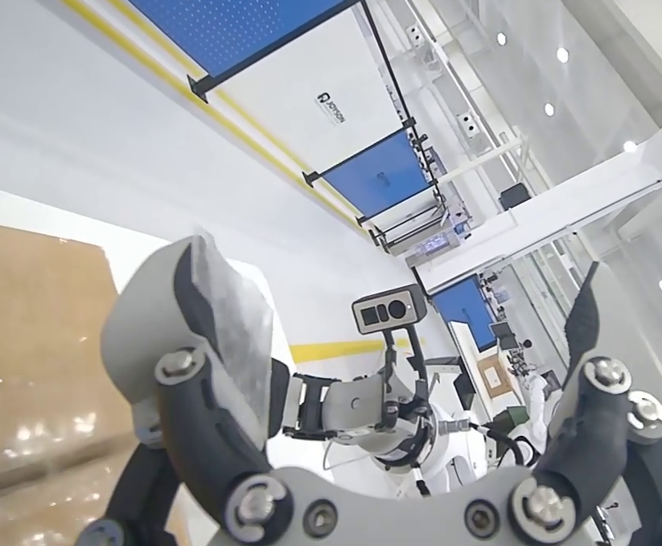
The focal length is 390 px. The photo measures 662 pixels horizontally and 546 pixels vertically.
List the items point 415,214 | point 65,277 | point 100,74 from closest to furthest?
point 65,277 → point 100,74 → point 415,214

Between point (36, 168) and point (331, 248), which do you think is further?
point (331, 248)

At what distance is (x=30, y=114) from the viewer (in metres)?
1.279

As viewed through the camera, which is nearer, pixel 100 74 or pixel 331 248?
pixel 100 74

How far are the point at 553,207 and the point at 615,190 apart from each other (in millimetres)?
862

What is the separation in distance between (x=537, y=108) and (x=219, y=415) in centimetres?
857.8

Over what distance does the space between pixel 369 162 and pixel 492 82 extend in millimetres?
5436

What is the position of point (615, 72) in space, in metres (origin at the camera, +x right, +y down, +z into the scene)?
(4.362, -3.123, 5.025)

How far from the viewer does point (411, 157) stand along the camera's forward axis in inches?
144.40

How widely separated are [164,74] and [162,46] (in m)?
0.142

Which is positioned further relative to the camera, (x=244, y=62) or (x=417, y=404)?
(x=244, y=62)

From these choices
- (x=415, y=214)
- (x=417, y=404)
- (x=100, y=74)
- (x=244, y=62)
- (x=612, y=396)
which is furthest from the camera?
(x=415, y=214)

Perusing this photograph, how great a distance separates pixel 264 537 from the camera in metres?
0.059

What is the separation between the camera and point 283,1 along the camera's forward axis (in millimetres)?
1975

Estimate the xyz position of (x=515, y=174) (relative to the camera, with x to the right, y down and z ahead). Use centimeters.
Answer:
(366.3, -198.5, 712.6)

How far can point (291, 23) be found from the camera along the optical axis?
2109mm

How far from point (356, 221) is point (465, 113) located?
4.367 metres

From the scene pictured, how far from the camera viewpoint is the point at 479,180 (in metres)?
7.149

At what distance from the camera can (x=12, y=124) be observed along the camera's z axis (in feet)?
3.968

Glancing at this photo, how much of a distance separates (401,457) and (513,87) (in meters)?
8.553

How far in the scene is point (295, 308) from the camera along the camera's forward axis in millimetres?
2385

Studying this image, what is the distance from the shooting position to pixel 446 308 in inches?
257.48

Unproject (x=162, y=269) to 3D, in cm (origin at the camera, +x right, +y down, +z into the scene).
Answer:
(-3.5, -0.1, 8.7)
